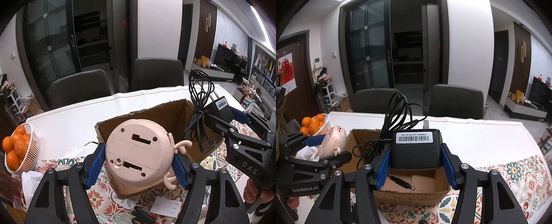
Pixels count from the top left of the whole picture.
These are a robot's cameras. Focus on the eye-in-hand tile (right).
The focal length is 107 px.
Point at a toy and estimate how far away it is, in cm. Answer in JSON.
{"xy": [334, 141], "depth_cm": 11.5}
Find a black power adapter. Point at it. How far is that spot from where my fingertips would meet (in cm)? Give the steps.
Where the fingertips would meet: pixel (416, 147), depth ≈ 12.9 cm
Black power adapter: pixel (415, 149), depth ≈ 9.8 cm
Ahead = object depth − fingertip depth = 9.8 − 12.9 = -3.1 cm
Right of the fingertips ≈ -0.1 cm
Down from the fingertips ≈ -0.7 cm
Total distance = √(ahead² + right² + down²) = √((-3.1)² + (-0.1)² + (-0.7)²) = 3.2 cm
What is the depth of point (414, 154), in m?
0.096
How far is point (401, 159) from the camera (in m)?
0.095
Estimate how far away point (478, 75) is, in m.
1.086
